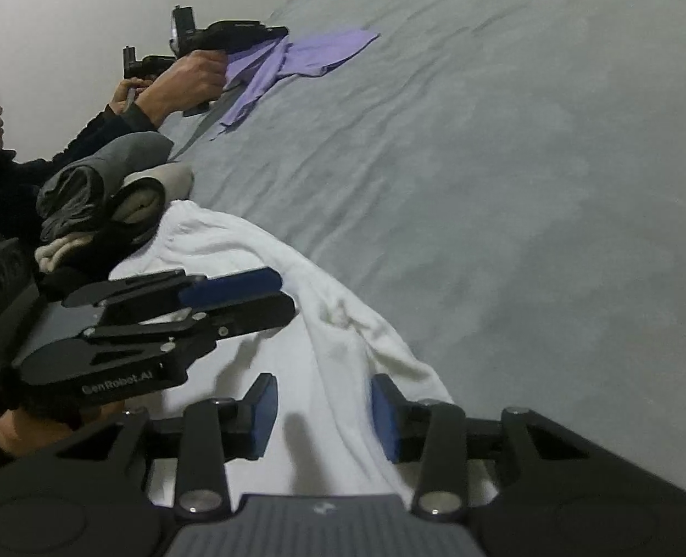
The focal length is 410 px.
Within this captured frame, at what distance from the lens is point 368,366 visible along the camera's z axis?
166mm

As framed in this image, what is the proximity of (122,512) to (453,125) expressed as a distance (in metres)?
0.259

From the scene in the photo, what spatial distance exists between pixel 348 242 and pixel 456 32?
0.248 metres

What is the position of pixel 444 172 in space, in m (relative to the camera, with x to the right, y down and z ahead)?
(0.058, -0.061, 0.225)

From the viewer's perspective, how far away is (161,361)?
0.166 m

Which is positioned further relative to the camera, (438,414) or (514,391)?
(514,391)

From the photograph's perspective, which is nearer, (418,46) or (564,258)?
(564,258)

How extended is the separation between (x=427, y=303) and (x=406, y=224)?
0.054 metres

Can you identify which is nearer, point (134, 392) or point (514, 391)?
point (514, 391)

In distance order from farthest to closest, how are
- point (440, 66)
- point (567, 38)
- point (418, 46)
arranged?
point (418, 46) → point (440, 66) → point (567, 38)

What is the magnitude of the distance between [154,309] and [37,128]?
5.564 feet

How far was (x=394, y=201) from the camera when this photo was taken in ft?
0.765

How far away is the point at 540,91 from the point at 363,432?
0.730 feet

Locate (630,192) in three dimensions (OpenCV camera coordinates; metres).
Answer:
(0.129, -0.039, 0.148)

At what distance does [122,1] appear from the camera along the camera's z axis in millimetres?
1185

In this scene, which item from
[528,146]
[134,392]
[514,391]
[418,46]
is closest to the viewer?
[514,391]

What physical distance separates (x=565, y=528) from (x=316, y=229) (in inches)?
9.06

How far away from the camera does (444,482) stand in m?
0.063

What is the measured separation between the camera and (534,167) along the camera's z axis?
0.618ft

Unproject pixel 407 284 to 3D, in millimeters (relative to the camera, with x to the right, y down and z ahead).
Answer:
(31, 3, 194)

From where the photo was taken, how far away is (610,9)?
22.3cm

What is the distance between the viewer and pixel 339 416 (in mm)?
143

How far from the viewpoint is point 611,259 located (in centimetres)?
13.9
